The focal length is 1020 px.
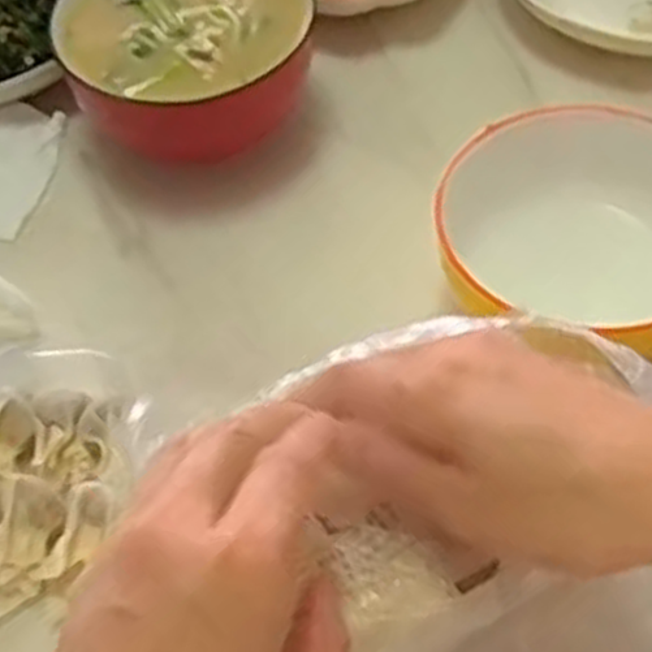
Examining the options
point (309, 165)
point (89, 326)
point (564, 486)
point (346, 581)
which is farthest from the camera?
point (309, 165)

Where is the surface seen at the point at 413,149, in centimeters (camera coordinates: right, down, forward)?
(4.6, -9.2, 54.6)

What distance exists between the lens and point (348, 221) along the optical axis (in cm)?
51.8

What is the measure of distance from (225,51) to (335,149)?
0.263 ft

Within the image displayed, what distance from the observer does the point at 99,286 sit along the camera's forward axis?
49.3 cm

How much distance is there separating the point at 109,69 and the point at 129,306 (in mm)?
112

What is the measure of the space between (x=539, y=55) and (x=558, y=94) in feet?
0.103

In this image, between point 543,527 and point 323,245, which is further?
point 323,245

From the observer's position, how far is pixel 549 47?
0.579 meters

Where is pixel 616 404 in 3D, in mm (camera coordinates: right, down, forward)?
(81, 22, 285)

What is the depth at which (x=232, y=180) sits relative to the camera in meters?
0.534

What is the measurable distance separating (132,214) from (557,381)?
29.0 centimetres

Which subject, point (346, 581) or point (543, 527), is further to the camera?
point (346, 581)

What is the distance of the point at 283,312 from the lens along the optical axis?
19.04 inches

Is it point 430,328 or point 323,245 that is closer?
point 430,328

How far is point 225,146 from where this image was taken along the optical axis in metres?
0.540

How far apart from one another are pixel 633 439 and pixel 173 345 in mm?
249

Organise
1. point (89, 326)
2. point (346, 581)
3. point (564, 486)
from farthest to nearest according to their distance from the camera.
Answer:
1. point (89, 326)
2. point (346, 581)
3. point (564, 486)

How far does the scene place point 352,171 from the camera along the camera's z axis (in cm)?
53.8

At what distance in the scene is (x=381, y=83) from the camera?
57.2 cm

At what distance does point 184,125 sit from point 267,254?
8.4 cm

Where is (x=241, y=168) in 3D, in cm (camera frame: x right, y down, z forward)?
(-4.4, -8.1, 53.8)

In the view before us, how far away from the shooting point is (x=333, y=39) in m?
0.588
